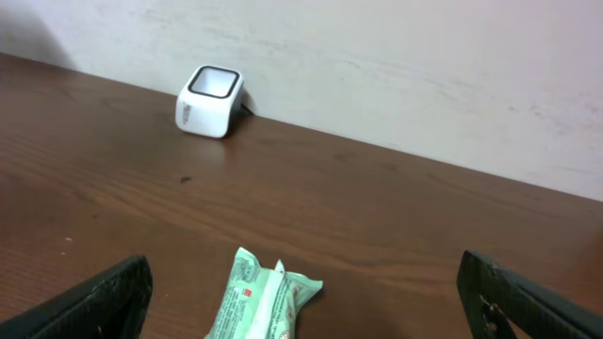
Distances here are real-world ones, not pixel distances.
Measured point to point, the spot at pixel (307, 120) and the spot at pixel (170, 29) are 31 centimetres apart.
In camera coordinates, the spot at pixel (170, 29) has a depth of 57 centimetres.
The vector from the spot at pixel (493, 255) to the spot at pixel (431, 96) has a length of 29 centimetres.
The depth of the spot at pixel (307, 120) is 61 centimetres.
